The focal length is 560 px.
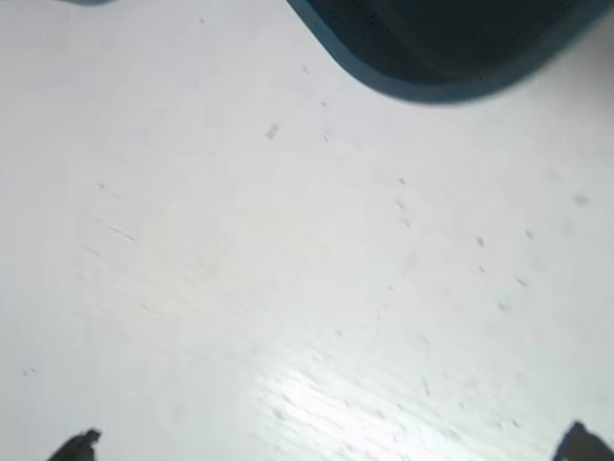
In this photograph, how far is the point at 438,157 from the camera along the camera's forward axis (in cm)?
23.2

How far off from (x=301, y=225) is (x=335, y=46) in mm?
102

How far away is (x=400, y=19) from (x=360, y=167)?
63 millimetres

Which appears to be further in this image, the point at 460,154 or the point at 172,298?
the point at 172,298

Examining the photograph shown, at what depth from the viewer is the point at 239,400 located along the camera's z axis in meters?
0.287

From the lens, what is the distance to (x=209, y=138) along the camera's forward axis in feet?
0.933

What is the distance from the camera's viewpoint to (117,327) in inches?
12.60

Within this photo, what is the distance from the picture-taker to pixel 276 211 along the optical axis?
0.886 ft

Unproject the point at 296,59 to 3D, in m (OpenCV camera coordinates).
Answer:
(-0.004, -0.076, 0.258)

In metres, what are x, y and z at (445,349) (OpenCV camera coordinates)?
(0.057, 0.044, 0.239)

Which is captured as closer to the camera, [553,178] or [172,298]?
[553,178]

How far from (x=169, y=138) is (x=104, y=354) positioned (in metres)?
0.117

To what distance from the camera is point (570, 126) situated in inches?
8.19

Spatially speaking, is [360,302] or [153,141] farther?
[153,141]

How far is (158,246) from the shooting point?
304 mm

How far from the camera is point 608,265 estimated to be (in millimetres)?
207

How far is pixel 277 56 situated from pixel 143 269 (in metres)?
0.128

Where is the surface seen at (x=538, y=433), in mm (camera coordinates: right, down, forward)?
(89, 71, 225)

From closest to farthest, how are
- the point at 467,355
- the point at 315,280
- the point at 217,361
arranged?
1. the point at 467,355
2. the point at 315,280
3. the point at 217,361

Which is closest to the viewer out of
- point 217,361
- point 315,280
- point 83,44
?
point 315,280

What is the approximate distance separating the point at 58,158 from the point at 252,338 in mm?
156

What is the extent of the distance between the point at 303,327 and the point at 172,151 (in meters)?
0.109

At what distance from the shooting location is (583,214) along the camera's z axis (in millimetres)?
209
